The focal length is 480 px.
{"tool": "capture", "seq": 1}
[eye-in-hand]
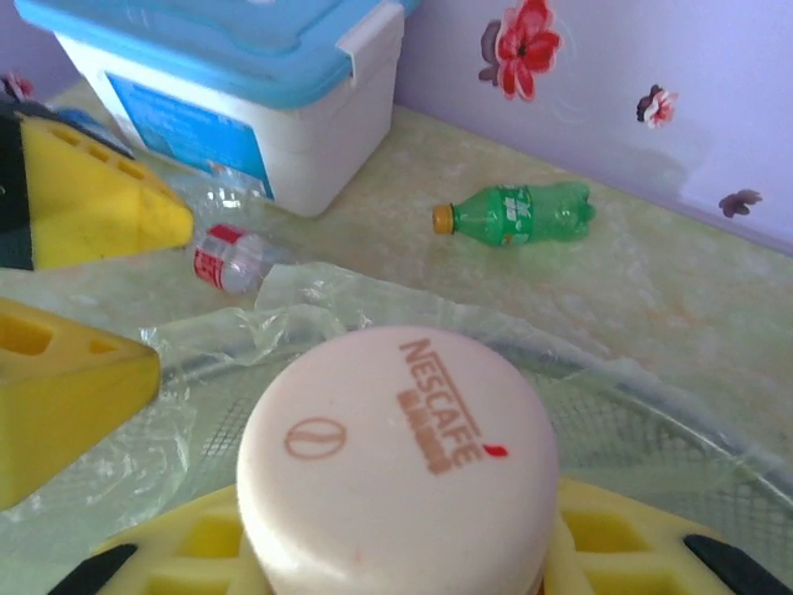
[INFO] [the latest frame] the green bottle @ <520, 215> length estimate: 16 cm
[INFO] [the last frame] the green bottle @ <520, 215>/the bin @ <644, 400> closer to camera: the bin
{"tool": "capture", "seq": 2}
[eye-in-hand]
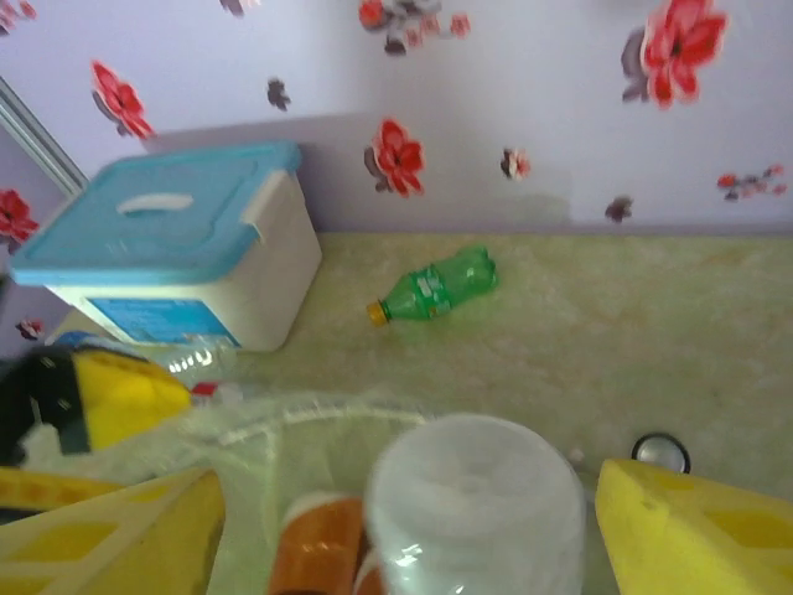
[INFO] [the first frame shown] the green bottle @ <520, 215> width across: 5 cm
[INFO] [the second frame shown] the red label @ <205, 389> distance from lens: 53 cm
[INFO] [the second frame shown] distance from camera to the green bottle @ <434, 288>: 56 cm
